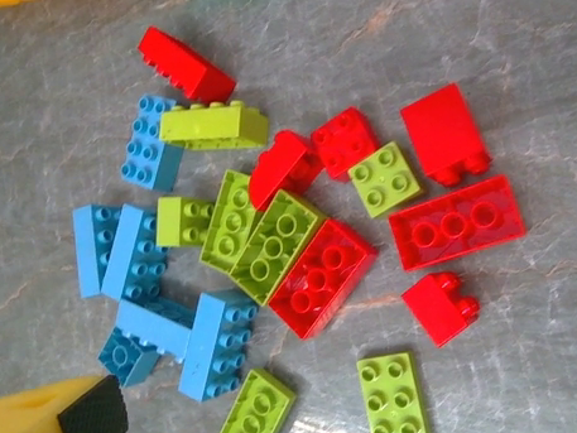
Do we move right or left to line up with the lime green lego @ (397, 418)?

right

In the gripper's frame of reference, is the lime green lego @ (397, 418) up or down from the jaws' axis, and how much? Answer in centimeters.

14.6 cm down

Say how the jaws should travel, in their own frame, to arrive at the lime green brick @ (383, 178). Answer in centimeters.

1.6 cm right, 2.9 cm down, 18.4 cm forward

